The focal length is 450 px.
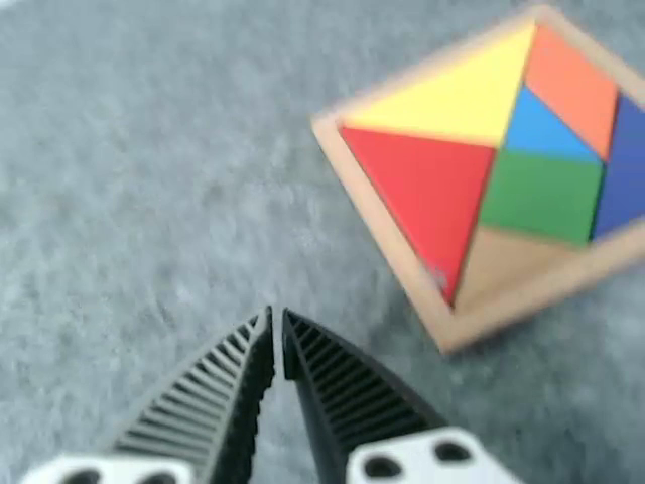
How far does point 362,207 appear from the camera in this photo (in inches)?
7.27

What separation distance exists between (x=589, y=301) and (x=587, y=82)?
8.9 centimetres

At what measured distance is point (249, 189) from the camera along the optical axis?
214 millimetres

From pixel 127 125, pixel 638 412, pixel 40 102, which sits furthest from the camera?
pixel 40 102

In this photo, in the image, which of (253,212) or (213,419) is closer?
(213,419)

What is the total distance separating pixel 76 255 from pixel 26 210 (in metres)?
0.053

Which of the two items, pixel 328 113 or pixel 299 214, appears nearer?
pixel 299 214

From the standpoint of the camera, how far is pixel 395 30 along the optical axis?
0.771 ft

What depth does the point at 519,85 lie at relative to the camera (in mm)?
188

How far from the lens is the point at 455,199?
0.172 metres

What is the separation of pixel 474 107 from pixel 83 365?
0.200 metres

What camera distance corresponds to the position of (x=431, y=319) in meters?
0.158

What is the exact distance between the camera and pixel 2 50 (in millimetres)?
336

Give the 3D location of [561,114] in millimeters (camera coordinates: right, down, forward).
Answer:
(93, -50, 176)

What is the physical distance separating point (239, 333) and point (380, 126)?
120mm

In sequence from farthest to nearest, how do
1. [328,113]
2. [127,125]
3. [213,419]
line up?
[127,125]
[328,113]
[213,419]

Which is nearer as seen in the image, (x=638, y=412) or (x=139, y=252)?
(x=638, y=412)

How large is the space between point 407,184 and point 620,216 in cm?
7.3

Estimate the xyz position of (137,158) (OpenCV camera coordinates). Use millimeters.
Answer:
(-98, -45, 244)

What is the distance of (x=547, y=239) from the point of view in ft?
0.516

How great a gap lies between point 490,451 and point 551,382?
0.097 feet

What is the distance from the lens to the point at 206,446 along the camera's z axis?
0.260ft

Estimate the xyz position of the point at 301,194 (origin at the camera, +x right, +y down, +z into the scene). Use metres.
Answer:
(-0.009, -0.022, 0.205)
